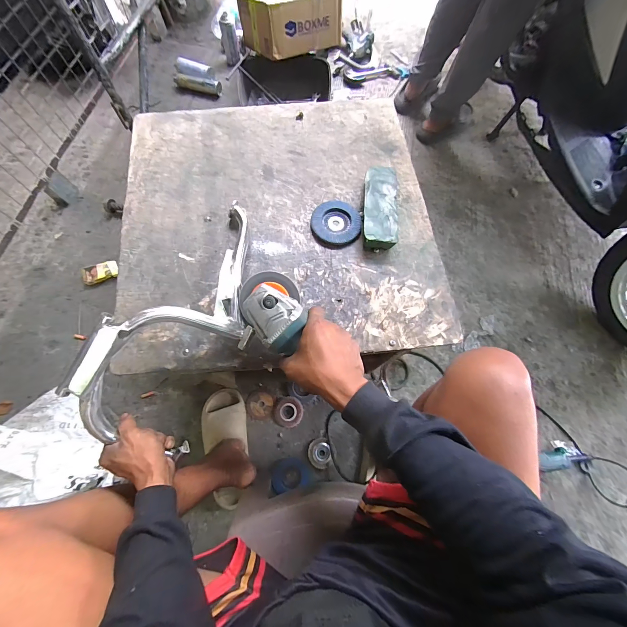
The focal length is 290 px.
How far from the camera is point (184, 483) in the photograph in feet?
1.858

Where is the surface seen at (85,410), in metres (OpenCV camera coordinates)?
(-0.316, 0.134, 0.407)

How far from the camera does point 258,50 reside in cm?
123.2

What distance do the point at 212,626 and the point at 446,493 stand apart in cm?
30.4

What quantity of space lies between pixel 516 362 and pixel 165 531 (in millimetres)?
473

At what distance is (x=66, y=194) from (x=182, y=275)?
989mm

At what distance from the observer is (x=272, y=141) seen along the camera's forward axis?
2.163ft

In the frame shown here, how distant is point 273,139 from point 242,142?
71 mm

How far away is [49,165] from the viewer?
104.7 cm

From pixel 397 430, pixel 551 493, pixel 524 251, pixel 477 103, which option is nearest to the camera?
pixel 397 430

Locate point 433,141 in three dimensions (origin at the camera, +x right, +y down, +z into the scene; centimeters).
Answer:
(54.0, -77.6, 132.1)

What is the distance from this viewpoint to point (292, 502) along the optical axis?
1.633 ft

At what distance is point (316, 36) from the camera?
121.3 centimetres

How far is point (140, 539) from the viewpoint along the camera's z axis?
1.107 ft

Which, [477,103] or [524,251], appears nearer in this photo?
[524,251]

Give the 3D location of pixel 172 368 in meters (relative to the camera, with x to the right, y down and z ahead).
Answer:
(-0.234, 0.091, 0.486)

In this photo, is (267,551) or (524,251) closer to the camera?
(267,551)

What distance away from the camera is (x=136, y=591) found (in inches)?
11.92

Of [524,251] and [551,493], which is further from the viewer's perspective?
[524,251]

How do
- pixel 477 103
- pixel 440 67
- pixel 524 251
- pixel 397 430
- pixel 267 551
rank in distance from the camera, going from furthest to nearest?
pixel 477 103 > pixel 440 67 > pixel 524 251 > pixel 267 551 > pixel 397 430

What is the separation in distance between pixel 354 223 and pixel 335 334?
0.279m

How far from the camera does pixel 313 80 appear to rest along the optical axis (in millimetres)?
1315

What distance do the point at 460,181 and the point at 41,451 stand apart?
159.4 centimetres
